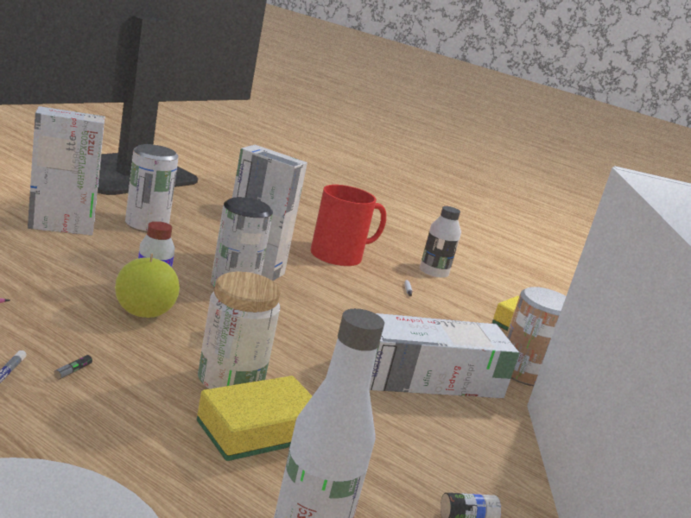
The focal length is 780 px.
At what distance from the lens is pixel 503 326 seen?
1.139 meters

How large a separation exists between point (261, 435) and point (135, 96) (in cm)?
77.9

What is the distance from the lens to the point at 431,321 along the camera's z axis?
37.61 inches

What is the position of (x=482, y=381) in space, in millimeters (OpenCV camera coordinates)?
(164, 146, 934)

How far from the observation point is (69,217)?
3.654 ft

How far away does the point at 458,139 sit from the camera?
7.645ft

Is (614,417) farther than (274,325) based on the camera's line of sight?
No

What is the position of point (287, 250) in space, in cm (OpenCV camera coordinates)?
(-8.5, -1.2, 113.1)

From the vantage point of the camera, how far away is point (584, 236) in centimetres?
167.6

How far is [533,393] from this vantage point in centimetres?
93.6

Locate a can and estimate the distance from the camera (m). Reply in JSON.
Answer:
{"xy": [151, 186], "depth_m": 1.153}

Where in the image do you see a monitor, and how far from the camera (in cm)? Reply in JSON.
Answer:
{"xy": [128, 61], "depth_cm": 131.0}

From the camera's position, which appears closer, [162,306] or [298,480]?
[298,480]

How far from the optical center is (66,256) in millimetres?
1052

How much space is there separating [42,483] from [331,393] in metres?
0.265

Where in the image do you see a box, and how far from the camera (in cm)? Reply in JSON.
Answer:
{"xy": [442, 357], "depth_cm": 90.7}

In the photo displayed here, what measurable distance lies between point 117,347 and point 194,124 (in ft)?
3.442

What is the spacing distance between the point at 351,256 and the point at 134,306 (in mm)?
411

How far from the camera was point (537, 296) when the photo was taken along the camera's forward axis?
986 mm

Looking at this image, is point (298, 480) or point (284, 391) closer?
point (298, 480)
